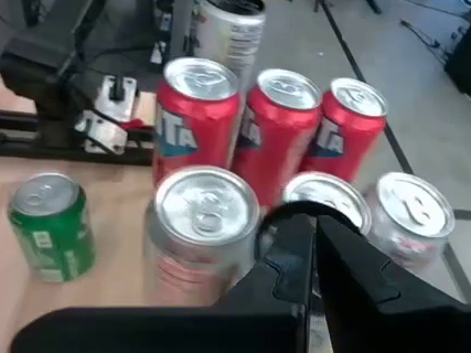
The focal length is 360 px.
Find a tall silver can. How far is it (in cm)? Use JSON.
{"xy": [225, 27], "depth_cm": 29.3}
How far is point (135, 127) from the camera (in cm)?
55.2
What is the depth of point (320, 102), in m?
0.296
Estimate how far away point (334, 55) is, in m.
2.892
